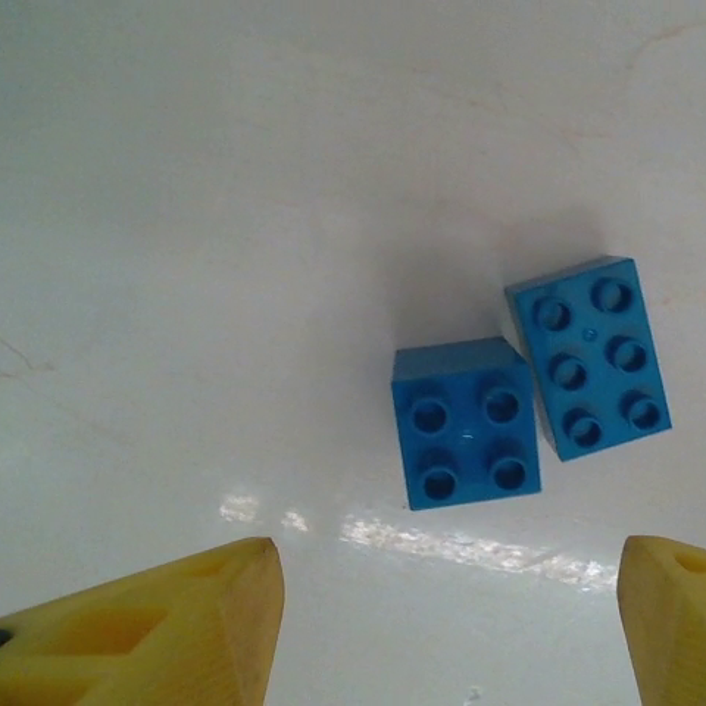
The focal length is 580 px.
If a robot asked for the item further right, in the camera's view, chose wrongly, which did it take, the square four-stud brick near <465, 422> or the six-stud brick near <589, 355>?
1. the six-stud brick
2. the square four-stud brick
2
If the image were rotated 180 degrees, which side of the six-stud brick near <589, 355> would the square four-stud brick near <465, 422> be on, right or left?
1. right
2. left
1
